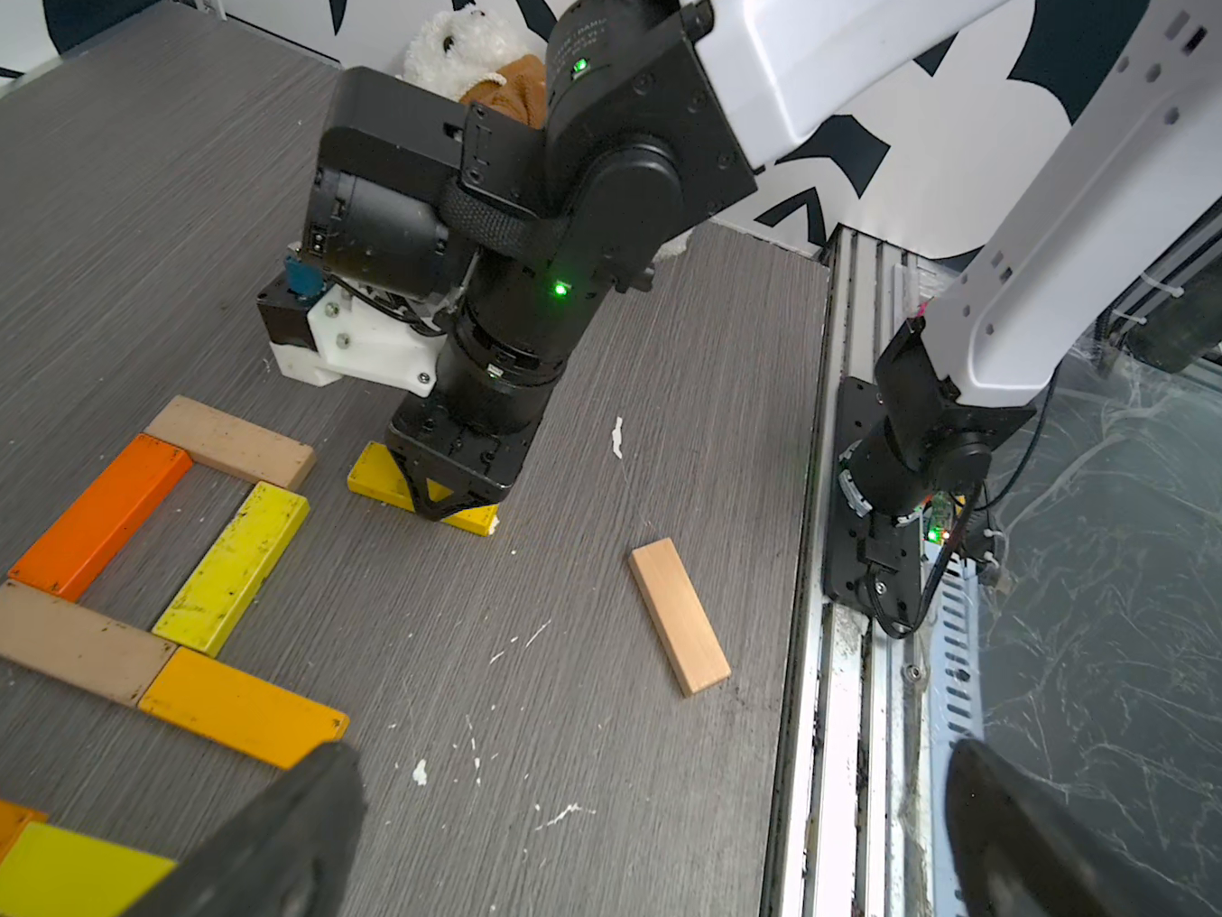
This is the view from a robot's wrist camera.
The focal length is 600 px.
How much jaw opening does the orange plank at (95, 527) require? Reply in plain English. -> Side to side, the width of the orange plank at (95, 527) is about 3.5 cm.
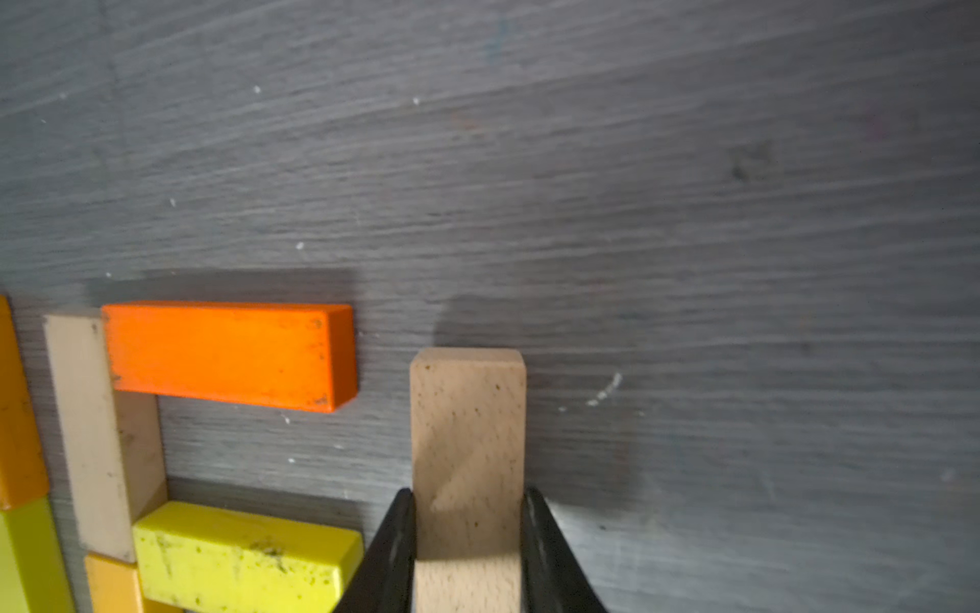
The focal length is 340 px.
How much jaw opening does the red-orange block at (229, 352) require? Reply in plain English. -> Side to side, the width of the red-orange block at (229, 352) is about 3.0 cm.
